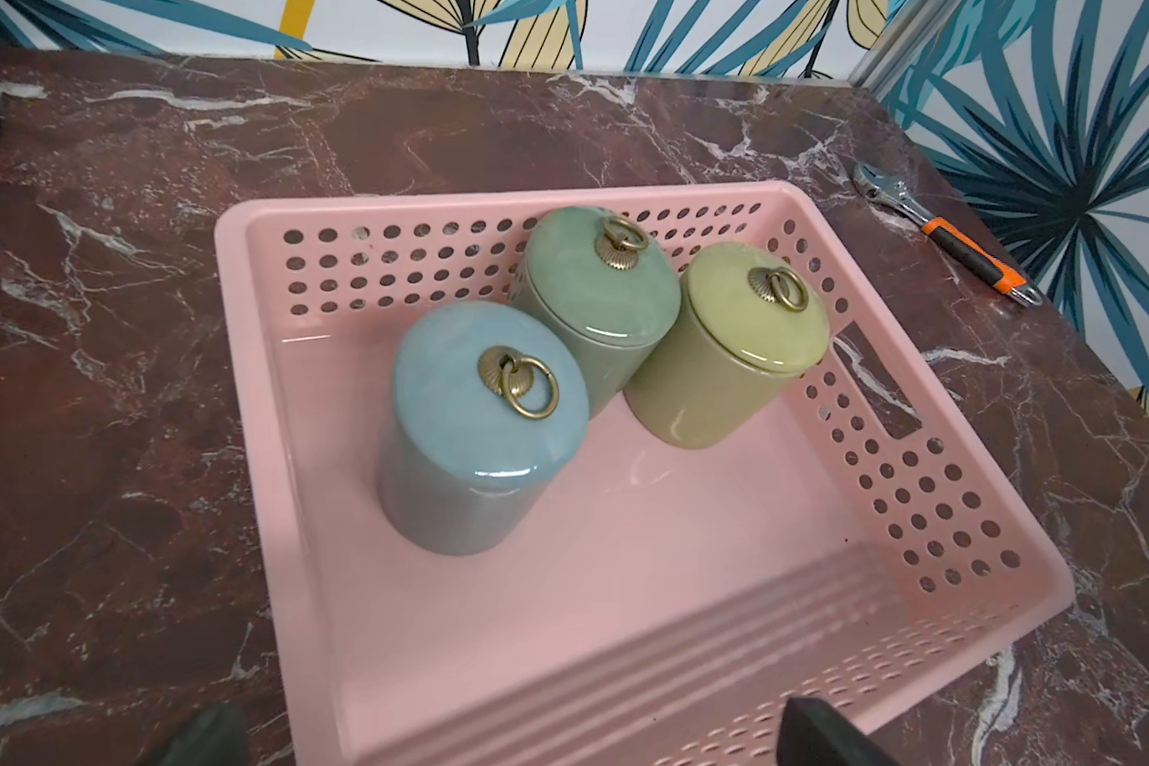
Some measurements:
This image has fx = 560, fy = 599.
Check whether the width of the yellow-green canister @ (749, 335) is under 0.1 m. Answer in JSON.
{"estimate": true}
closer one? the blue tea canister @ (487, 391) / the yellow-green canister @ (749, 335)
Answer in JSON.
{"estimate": "blue tea canister"}
